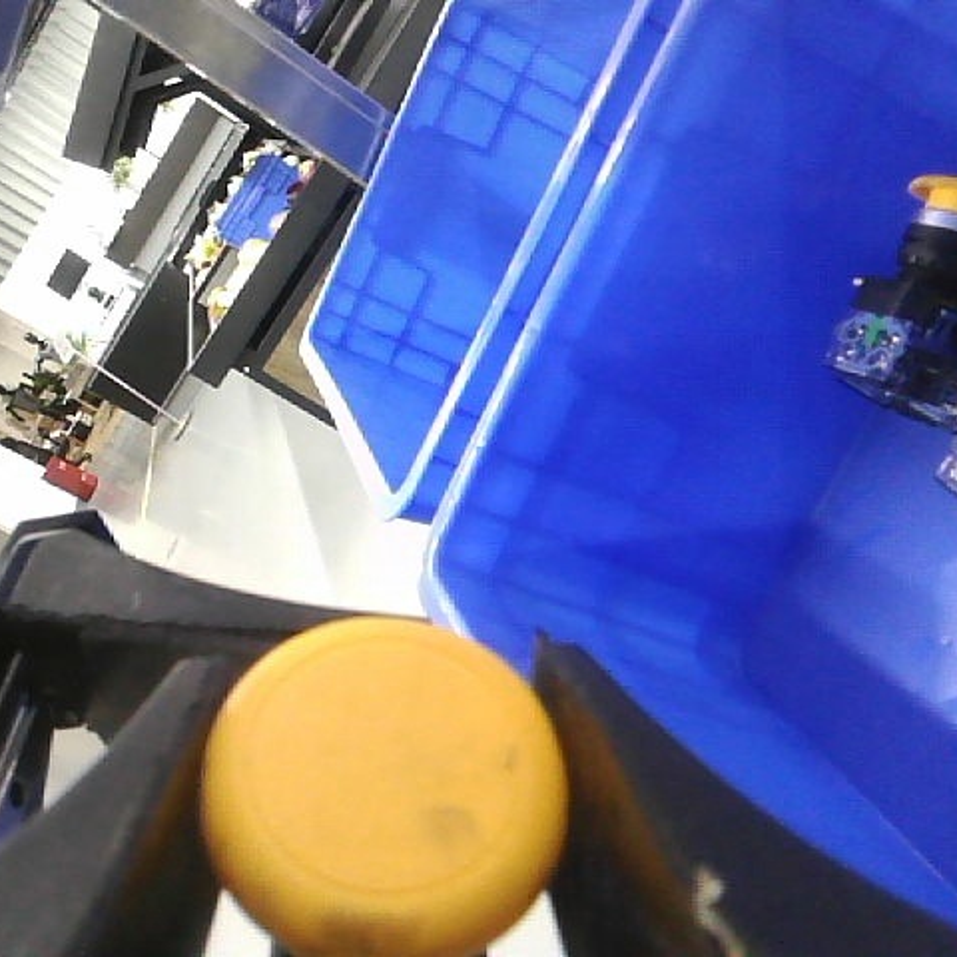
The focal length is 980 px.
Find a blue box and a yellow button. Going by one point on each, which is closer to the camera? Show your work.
Blue box: at (680, 503), depth ≈ 43.2 cm
Yellow button: at (383, 802), depth ≈ 9.5 cm
Comparison: 9.5 < 43.2
Closer to the camera: yellow button
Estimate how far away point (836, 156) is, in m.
0.395
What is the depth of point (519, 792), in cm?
9.5
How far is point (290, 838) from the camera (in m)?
0.092
